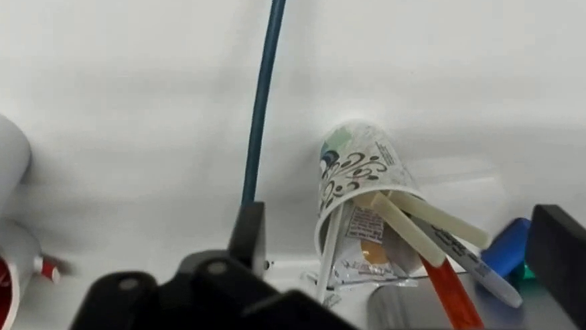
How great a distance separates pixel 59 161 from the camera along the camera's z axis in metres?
0.42

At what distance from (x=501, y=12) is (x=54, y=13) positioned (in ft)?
1.07

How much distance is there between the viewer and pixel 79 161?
423mm

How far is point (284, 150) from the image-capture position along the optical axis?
1.397 ft

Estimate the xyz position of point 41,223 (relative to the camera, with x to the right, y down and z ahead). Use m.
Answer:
(-0.232, 0.054, 0.458)

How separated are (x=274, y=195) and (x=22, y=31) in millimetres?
236

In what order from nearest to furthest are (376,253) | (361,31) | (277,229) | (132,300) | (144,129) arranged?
(132,300), (376,253), (361,31), (144,129), (277,229)

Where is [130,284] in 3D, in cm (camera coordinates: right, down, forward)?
(-3.5, 2.6, 10.6)

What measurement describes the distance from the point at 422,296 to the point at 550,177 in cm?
17.0

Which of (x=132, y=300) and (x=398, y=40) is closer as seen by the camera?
(x=132, y=300)

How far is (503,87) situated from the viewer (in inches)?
15.74

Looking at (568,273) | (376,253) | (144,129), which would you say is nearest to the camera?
(568,273)

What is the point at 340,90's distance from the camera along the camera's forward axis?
1.300ft

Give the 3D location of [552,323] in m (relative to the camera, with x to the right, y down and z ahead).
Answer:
(0.246, 0.150, 0.459)

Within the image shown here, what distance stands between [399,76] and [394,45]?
0.03m

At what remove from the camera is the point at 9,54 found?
36.9 cm

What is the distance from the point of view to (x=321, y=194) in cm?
35.5

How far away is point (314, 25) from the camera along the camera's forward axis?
36.5cm

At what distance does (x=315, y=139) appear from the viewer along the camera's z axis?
42.1cm

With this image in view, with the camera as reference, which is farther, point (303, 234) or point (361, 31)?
point (303, 234)

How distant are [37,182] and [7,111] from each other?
0.07 meters

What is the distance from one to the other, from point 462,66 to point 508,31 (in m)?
0.04

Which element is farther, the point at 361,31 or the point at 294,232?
the point at 294,232
